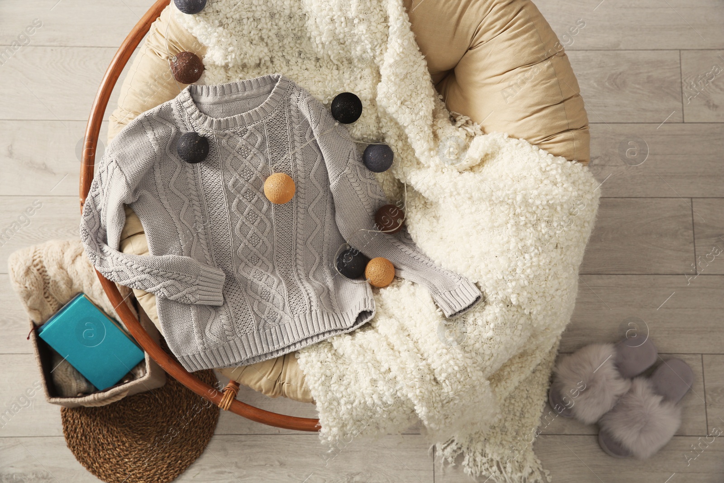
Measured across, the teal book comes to 0.5 ft.
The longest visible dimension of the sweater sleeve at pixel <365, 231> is 1.7 ft.
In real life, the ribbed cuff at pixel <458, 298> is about 0.3 ft long.
